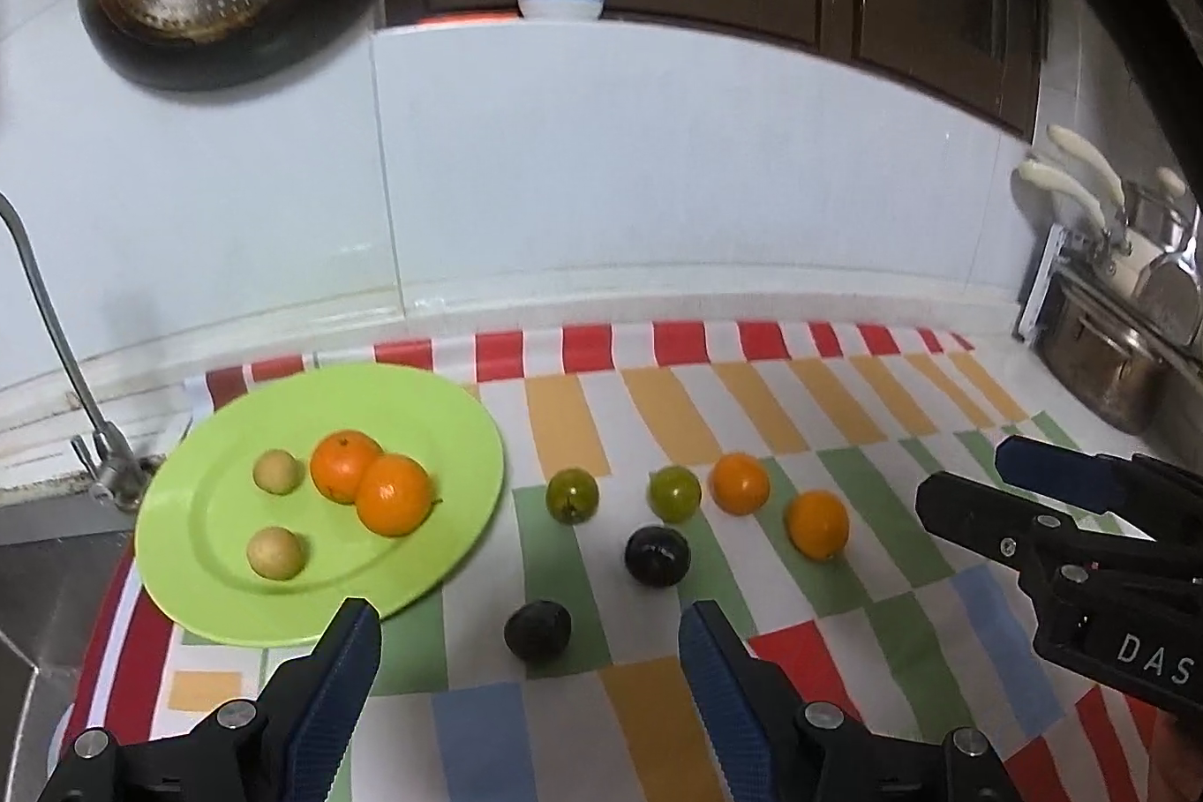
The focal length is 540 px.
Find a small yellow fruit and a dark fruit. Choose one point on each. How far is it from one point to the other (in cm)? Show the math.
Small yellow fruit: pixel (273, 552), depth ≈ 23.1 cm
Dark fruit: pixel (656, 552), depth ≈ 23.2 cm
Difference in the image plane ≈ 17.5 cm
Depth difference = 23.2 − 23.1 = 0.1 cm
Straight-line distance = √(difference in the image plane² + depth difference²) = √(17.5² + 0.1²) = 17.5 cm
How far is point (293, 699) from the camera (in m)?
0.077
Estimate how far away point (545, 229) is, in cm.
35.3
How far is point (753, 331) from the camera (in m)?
0.402
